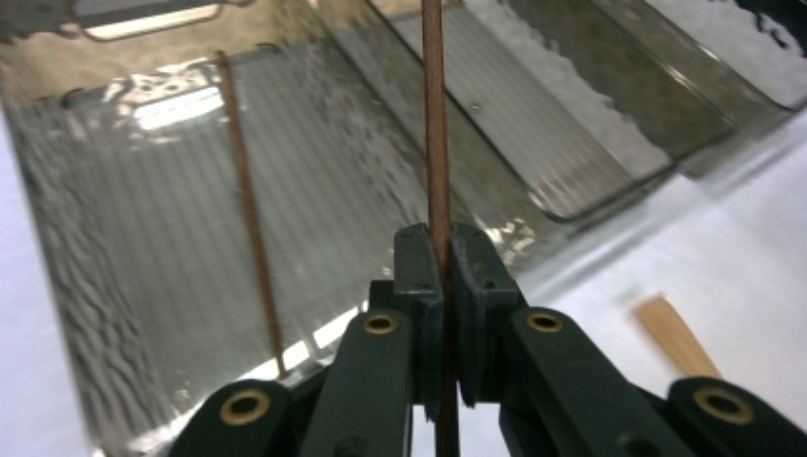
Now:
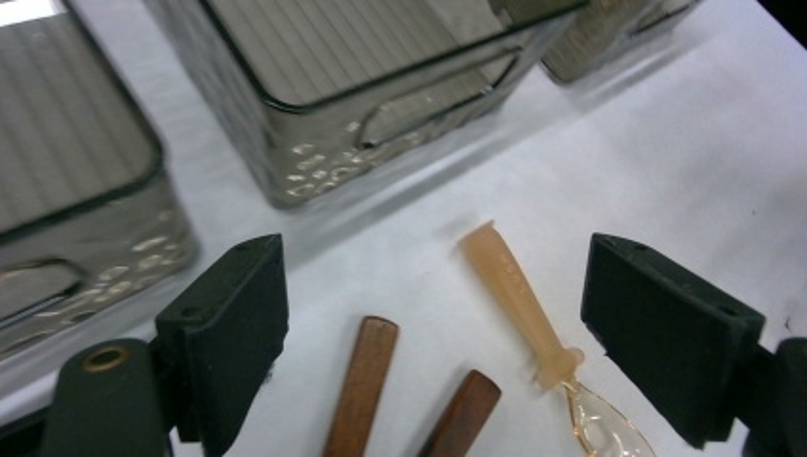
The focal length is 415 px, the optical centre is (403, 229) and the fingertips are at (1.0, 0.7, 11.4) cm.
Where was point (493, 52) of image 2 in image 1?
[656, 179]
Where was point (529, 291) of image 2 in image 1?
[701, 350]
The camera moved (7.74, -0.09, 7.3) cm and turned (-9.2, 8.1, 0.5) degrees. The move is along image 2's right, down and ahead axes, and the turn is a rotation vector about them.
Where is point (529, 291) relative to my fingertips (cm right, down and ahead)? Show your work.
In image 1: (701, 350)
Lens distortion: small
Corrected for the turn = (701, 350) rotated by (9.2, -8.1, -0.5) degrees = (613, 271)
Shift in x = 613 - 529 = 84 px
Pixels from centre = 613 - 403 = 210 px
Depth = (focal length × move right - pixels from centre × move ahead) / shift = (415 × 7.74 - 210 × 7.3) / 84 = (3212.1 - 1533) / 84 = 1679.1 / 84 = 20.0 cm
Right of the camera = (x - centre x) × depth / focal length = (529 - 403) × 20.0 / 415 = 6.1 cm
Down from the camera = (y - centre y) × depth / focal length = (291 - 229) × 20.0 / 415 = 3.0 cm
From the fingertips = (right, down, depth) - fingertips = (6.1, 3.0, 20.0) - (1.0, 0.7, 11.4) = (5.1, 2.3, 8.6) cm
Is that point where the fingertips would close? no
